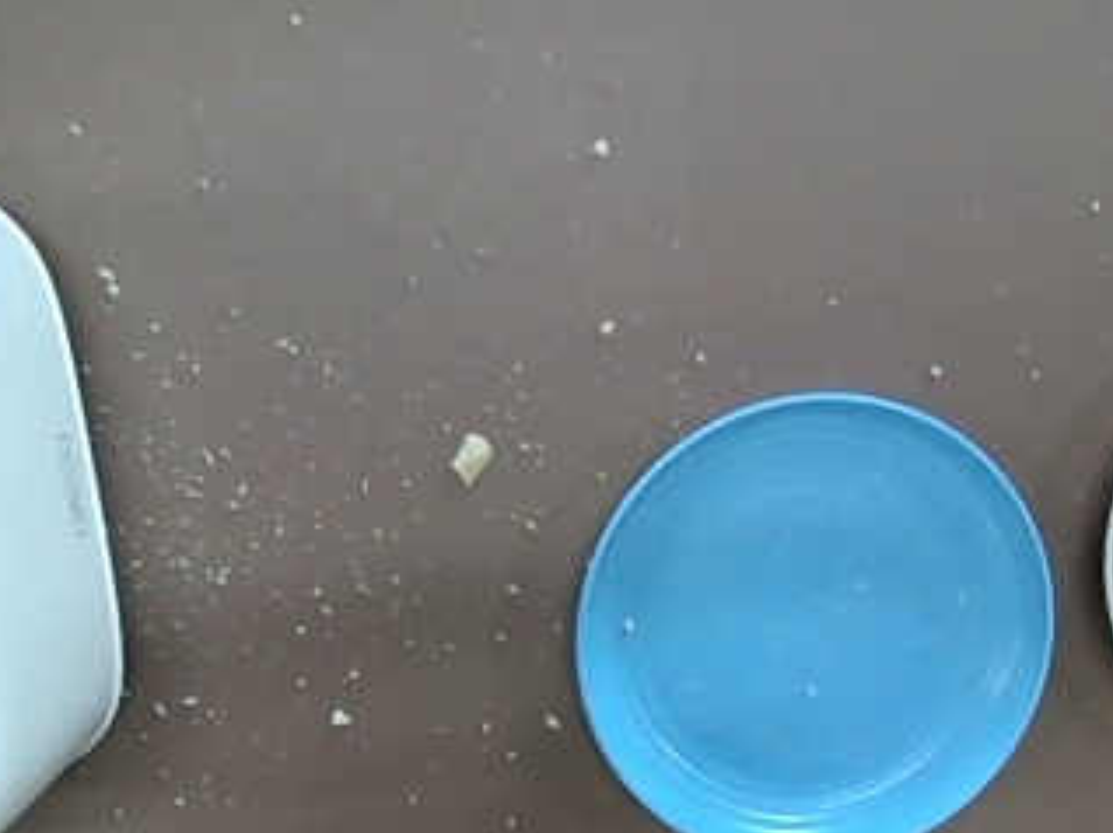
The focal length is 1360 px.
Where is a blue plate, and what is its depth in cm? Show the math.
Position in the image: (820, 603)
Edge pixels: (579, 630), (1051, 630)
Span in pixels = 1051 - 579 = 472 px
Physical span ≈ 19.7 cm
Depth = focal length · physical span / span in pixels = 1360 · 19.7 / 472 = 56.8 cm
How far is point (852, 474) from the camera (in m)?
0.554
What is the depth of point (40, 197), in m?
0.518
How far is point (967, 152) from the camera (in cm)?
54.2
